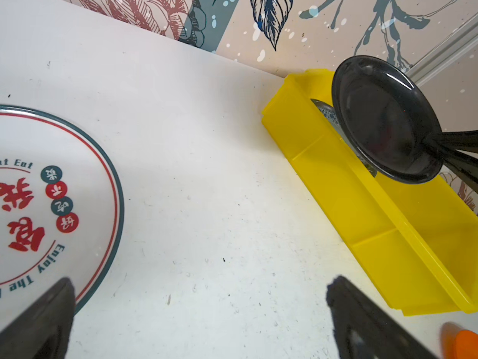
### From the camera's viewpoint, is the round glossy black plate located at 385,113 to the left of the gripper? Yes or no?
no

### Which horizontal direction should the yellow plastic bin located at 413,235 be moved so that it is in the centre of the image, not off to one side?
left

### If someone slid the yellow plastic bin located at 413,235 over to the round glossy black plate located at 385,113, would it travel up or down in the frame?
up

